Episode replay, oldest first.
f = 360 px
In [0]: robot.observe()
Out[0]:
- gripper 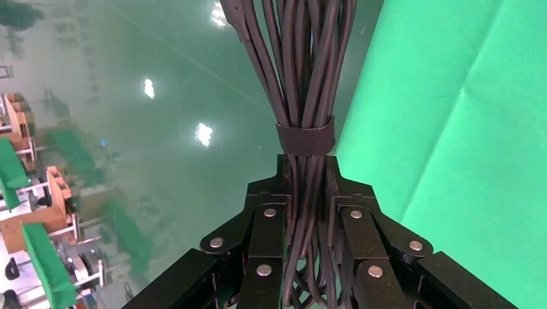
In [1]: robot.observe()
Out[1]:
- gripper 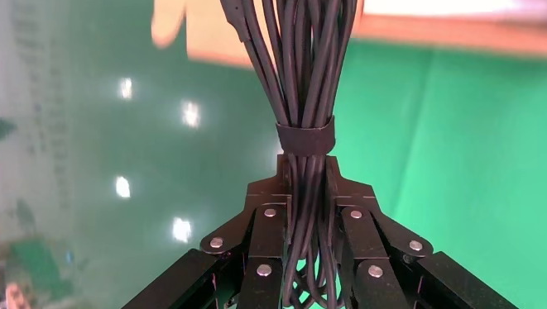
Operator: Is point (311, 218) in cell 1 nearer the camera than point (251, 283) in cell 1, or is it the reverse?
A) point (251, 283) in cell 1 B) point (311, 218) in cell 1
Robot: A)
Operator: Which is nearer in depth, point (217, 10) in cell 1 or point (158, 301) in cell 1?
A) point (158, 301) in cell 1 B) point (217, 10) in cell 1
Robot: A)
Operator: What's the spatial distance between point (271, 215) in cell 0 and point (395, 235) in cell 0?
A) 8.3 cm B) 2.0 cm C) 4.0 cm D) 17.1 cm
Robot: C)
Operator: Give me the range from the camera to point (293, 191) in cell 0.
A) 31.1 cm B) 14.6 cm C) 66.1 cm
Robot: B)
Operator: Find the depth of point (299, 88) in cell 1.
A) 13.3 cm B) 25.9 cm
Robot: A)
